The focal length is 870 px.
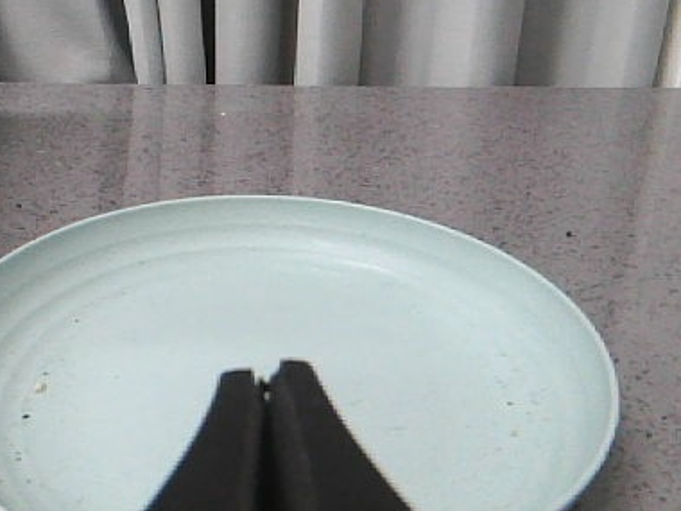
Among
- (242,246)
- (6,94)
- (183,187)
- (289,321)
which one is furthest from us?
(6,94)

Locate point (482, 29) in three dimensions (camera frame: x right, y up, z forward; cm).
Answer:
(10.0, 15.9, 61.9)

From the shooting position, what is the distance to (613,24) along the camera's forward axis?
2.055 feet

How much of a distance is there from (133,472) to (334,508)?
0.178 meters

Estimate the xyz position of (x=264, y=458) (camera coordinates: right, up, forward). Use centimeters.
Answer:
(-0.8, -2.0, 9.0)

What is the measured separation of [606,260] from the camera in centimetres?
38.9

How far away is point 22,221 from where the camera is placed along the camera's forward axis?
15.39 inches

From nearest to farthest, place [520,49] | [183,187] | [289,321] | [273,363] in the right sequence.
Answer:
[273,363] → [289,321] → [183,187] → [520,49]

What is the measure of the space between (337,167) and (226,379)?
14.58 inches

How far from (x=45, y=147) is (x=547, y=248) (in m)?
0.271

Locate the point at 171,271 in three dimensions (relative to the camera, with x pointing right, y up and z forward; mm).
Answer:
(-66, -6, 337)

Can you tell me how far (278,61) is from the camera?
0.630 meters

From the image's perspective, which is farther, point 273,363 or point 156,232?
point 156,232

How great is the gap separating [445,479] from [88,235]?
0.159 metres

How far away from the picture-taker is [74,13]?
594 mm

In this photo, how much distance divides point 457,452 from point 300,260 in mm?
114

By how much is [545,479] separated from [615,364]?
82 mm

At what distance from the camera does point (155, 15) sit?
22.96 inches

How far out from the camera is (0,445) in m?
0.248

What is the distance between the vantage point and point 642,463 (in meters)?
0.271

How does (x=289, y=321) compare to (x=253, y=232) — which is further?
(x=253, y=232)

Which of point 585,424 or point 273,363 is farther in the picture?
point 273,363

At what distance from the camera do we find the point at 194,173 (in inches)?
17.91
